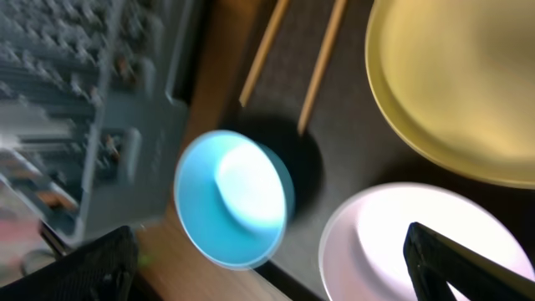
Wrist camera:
The planar move that aligns the end effector with the dish rack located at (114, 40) is 12.7 cm left and 6.1 cm up.
